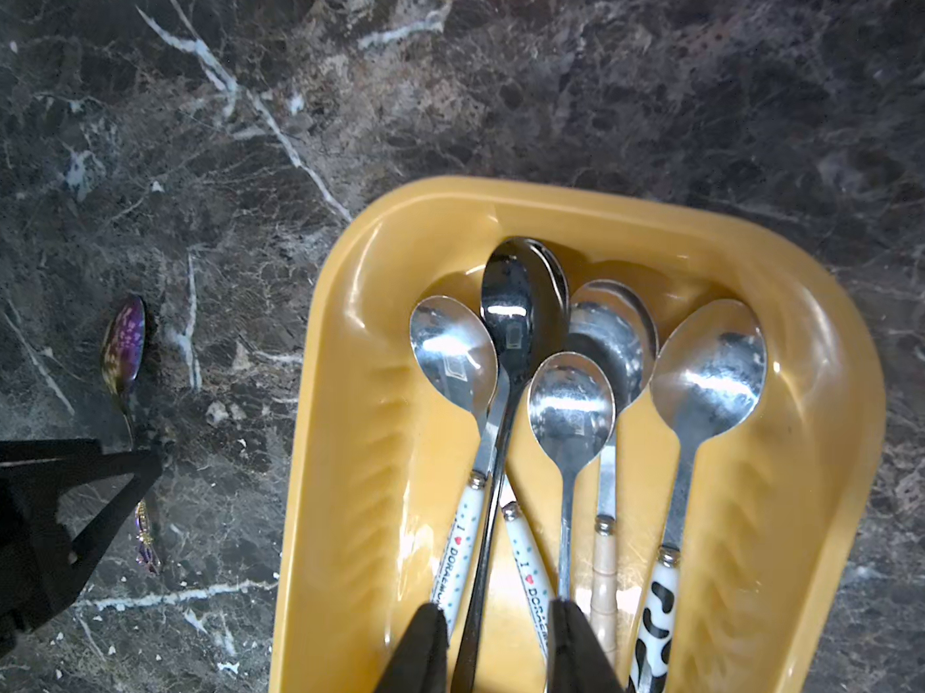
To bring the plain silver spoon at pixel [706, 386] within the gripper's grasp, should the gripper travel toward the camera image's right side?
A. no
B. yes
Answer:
B. yes
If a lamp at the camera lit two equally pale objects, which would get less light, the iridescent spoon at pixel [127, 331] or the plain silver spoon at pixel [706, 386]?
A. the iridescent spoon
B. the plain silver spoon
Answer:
A. the iridescent spoon
